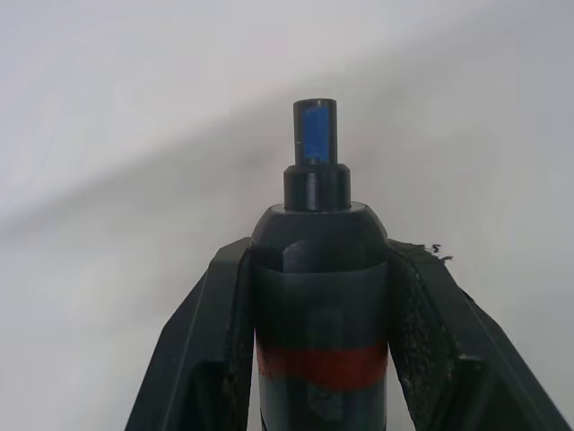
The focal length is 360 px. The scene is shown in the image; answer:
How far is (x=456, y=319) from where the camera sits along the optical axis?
6.2 centimetres

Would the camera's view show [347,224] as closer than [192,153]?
Yes

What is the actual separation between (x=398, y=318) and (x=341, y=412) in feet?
0.08

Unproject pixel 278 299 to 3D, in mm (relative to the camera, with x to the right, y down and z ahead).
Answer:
(-3, 18, 78)

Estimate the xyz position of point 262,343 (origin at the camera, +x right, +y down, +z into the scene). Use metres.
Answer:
(-0.007, 0.029, 0.083)

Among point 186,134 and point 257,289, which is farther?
point 186,134

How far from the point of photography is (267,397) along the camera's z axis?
86 mm

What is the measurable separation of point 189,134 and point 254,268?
0.09 m

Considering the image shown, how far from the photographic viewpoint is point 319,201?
0.08 m

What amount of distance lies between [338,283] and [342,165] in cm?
2.7

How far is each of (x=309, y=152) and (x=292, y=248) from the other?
2.3cm

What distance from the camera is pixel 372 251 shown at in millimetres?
77

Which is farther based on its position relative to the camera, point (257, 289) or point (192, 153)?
point (192, 153)

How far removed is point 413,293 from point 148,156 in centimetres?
12.1

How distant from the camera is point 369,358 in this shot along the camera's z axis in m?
0.08

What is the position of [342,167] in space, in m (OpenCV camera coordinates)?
(0.012, -0.012, 0.083)

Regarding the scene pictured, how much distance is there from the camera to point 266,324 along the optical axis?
81 millimetres

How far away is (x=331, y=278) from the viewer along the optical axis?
0.07m

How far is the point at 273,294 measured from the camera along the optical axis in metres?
0.08

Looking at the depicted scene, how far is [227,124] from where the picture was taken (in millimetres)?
144
